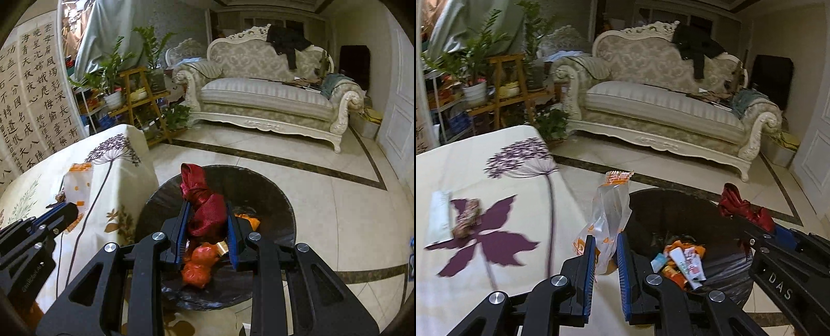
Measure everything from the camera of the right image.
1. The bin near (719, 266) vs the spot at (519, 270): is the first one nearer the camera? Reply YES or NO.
NO.
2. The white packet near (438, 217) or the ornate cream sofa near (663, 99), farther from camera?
The ornate cream sofa.
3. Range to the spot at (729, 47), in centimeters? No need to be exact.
About 381 cm.
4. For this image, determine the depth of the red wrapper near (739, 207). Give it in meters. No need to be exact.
About 0.16 m.
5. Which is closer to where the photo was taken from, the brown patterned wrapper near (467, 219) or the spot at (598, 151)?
The brown patterned wrapper near (467, 219).
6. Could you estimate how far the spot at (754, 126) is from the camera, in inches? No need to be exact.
About 52 in.
